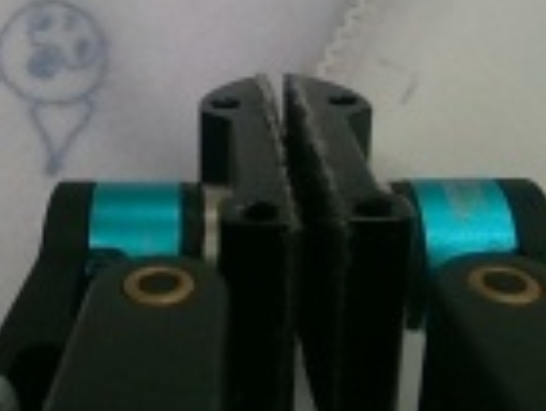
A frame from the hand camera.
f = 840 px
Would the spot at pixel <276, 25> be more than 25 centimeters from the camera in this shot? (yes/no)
No.
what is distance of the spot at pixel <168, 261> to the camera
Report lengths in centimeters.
7.3 centimeters.
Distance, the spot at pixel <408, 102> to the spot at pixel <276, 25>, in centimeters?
2.3 centimeters.
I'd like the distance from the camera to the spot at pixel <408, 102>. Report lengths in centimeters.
12.3 centimeters.
